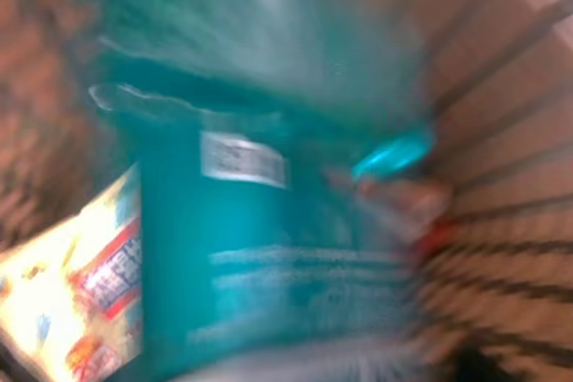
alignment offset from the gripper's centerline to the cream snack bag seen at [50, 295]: left: 18.0 cm and down: 12.5 cm
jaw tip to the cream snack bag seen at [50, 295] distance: 28.5 cm
